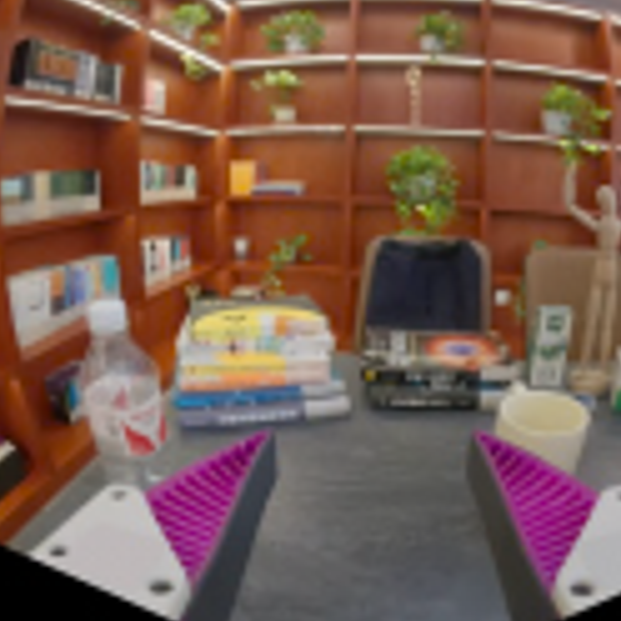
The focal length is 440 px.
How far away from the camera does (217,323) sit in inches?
24.55

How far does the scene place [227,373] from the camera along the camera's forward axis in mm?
579

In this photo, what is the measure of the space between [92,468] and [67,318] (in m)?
1.454

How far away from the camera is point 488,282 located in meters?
1.177

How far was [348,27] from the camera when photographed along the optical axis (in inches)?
90.62

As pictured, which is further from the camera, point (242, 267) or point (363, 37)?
point (242, 267)

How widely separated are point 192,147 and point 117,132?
88.3 cm

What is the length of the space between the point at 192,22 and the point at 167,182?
949 millimetres

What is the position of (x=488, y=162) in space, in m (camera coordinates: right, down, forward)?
(0.991, -0.825, 2.224)

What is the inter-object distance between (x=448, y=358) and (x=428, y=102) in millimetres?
2182

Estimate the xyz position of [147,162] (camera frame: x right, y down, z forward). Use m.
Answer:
(-0.894, -0.761, 2.144)

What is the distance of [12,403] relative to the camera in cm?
127.7

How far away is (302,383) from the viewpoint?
591 millimetres

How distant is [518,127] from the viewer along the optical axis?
87.44 inches

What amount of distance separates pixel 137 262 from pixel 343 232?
129.6 cm

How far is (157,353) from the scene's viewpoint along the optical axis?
8.165 feet

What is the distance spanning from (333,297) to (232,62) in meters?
1.654

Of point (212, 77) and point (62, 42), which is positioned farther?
point (212, 77)

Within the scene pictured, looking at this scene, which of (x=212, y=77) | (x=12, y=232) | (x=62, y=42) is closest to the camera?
(x=12, y=232)

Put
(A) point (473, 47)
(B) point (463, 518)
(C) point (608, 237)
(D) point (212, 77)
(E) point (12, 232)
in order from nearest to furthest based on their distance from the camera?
(B) point (463, 518)
(C) point (608, 237)
(E) point (12, 232)
(A) point (473, 47)
(D) point (212, 77)

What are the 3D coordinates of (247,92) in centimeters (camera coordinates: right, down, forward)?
(-44.6, -140.4, 260.3)

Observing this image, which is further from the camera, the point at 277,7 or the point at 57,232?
the point at 277,7

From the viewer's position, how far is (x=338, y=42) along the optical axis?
2.342 meters
